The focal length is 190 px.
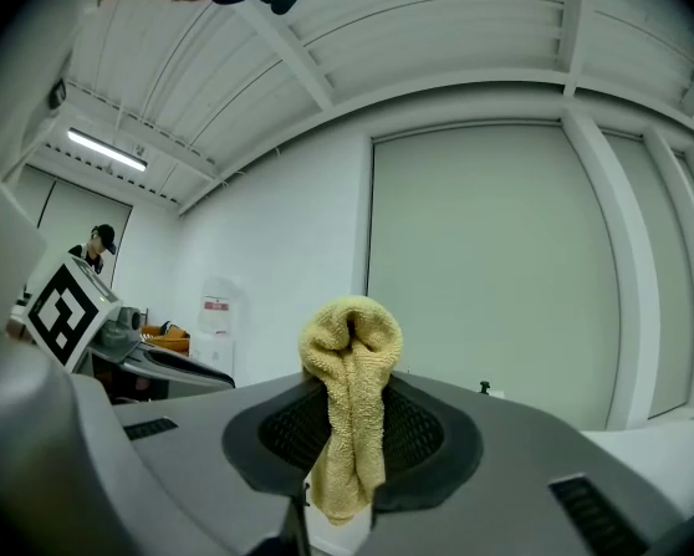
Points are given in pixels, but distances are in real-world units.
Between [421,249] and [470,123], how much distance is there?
3.640ft

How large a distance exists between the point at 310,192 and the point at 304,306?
87.5cm

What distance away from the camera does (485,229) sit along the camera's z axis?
2.946ft

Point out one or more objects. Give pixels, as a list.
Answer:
- yellow cloth (352, 371)

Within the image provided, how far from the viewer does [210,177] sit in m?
2.184

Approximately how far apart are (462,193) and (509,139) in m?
0.626

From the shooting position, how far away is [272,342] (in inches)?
49.65

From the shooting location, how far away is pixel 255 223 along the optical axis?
167.6cm

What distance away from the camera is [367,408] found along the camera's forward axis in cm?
7.7

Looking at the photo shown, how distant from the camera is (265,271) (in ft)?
4.740

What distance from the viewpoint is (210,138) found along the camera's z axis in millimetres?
1717

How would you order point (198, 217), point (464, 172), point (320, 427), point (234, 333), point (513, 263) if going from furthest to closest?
point (198, 217) → point (234, 333) → point (464, 172) → point (513, 263) → point (320, 427)

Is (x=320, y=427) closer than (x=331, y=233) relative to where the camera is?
Yes

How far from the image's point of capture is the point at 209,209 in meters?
2.502

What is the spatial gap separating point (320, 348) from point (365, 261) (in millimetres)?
1140

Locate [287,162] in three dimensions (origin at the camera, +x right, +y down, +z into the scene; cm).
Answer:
(-59.0, -114.0, 166.2)

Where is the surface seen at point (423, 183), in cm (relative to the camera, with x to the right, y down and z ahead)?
(50.9, -64.0, 113.5)
